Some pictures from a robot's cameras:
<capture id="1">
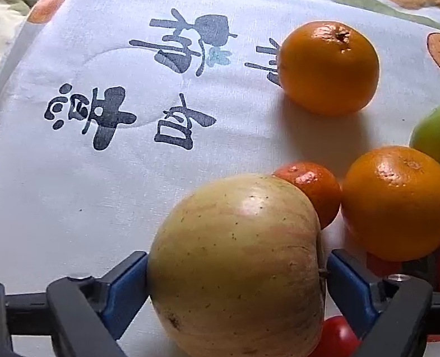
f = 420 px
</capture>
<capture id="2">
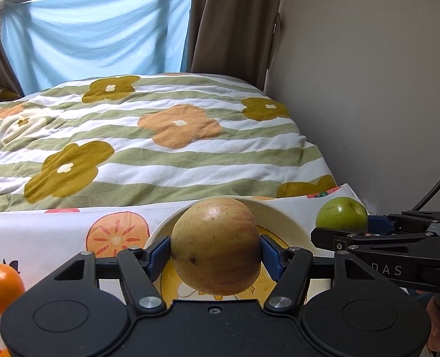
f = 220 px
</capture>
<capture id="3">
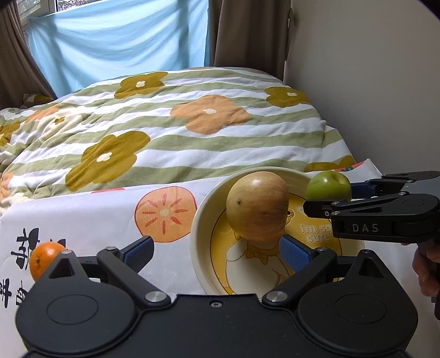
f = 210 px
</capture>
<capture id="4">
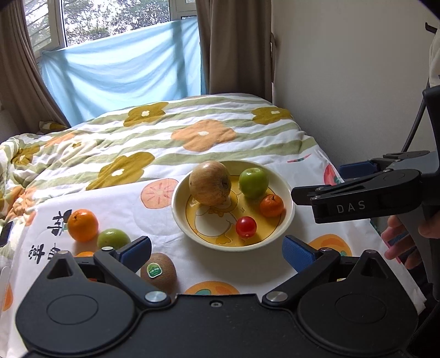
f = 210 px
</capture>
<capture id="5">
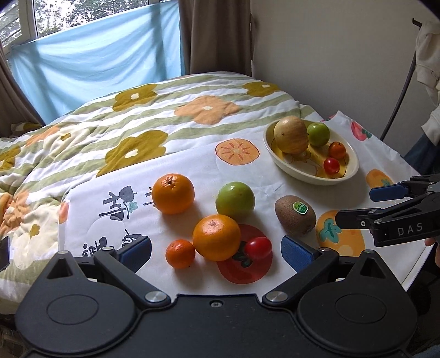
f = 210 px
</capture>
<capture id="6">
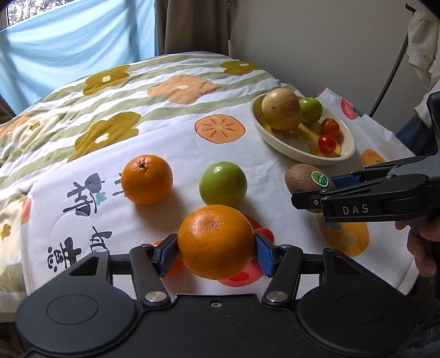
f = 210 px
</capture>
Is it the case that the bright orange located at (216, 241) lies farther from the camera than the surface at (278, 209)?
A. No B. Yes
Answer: A
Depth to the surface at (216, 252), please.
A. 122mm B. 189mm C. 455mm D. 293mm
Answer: A
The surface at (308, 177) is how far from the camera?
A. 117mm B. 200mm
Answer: B
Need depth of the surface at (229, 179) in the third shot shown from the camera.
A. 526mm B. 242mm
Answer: B
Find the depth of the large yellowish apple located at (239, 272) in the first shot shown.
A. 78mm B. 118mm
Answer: B
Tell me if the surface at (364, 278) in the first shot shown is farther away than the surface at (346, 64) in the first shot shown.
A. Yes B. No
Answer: B
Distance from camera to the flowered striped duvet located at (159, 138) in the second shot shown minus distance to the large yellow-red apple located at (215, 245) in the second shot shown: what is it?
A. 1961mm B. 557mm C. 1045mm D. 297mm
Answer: B
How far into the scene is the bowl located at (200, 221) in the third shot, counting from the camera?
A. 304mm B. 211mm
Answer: B
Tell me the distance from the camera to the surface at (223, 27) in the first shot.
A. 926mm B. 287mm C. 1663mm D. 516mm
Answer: B
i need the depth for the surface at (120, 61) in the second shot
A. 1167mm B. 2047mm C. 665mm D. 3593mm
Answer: A
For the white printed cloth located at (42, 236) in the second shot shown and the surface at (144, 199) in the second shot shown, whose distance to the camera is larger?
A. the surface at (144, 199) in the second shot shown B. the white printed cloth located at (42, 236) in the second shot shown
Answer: A
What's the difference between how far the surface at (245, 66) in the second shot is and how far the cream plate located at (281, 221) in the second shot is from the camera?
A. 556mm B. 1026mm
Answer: B
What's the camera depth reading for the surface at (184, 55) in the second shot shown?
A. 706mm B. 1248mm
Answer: B
